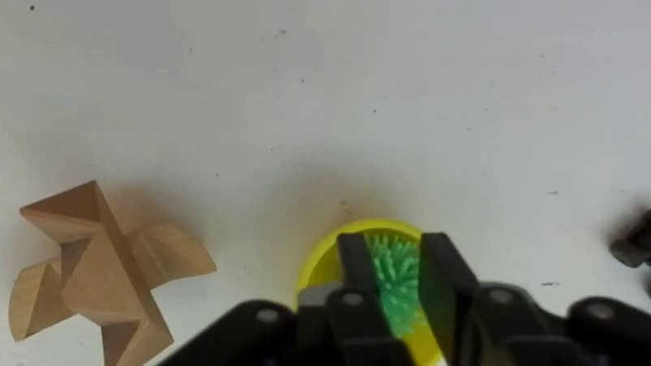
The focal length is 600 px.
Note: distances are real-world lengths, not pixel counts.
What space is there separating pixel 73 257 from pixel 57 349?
0.194ft

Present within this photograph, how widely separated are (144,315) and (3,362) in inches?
3.13

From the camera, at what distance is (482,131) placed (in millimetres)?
245

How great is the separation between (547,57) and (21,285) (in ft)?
0.720

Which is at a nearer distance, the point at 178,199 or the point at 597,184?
the point at 178,199

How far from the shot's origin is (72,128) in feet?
0.733

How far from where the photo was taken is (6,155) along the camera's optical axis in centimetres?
22.0

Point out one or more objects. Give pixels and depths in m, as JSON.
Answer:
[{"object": "spiky green toy", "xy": [399, 281], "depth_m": 0.201}]

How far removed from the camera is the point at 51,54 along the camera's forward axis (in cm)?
22.2

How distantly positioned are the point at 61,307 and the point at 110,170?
5.4 centimetres

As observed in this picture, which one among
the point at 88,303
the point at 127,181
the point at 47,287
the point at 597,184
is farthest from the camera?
the point at 597,184

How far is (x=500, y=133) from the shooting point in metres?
0.246

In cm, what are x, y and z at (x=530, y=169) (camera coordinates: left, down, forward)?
(-8.3, -0.6, 24.8)

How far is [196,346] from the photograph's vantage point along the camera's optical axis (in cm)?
10.7

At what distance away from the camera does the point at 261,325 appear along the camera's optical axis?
0.373 ft

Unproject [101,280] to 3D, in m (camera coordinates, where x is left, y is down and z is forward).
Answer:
(0.071, 0.031, 0.185)

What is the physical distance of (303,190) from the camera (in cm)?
23.6

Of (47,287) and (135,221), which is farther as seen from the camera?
(135,221)
